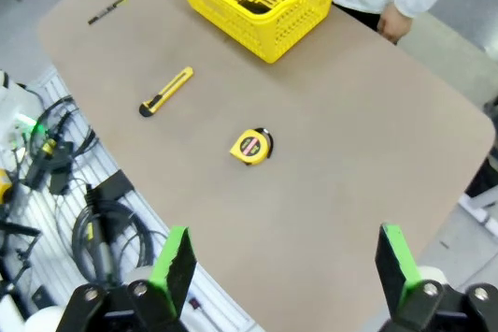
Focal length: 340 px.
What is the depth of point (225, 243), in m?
0.57
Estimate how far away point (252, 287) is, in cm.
53.4
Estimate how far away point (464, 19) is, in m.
1.88
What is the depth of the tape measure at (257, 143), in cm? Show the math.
Actual size ≈ 7.1 cm
Edge pixels: (242, 161), (267, 132)
Size in the image = √((267 − 242)² + (161 − 132)²) = 38 px
Distance from the camera = focal length × actual size / size in the image = 340 × 7.1 / 38 = 63.5 cm
